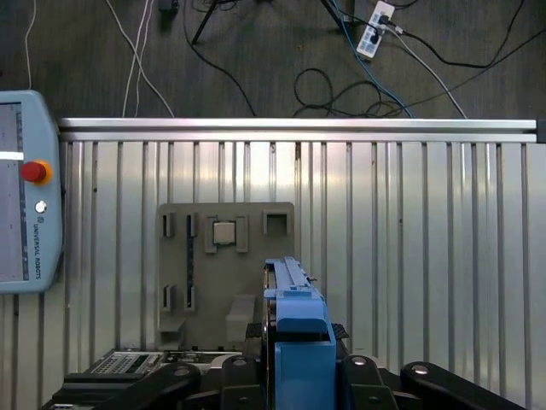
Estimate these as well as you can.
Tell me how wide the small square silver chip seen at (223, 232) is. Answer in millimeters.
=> ~32 millimeters
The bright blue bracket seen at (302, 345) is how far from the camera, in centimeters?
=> ~11.9 centimeters
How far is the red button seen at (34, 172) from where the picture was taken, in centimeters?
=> ~47.0 centimeters
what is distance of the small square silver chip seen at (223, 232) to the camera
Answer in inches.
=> ~20.0 inches
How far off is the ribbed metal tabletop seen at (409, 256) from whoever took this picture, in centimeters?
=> ~52.9 centimeters
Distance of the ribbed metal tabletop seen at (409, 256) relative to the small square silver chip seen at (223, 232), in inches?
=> ~11.4 inches
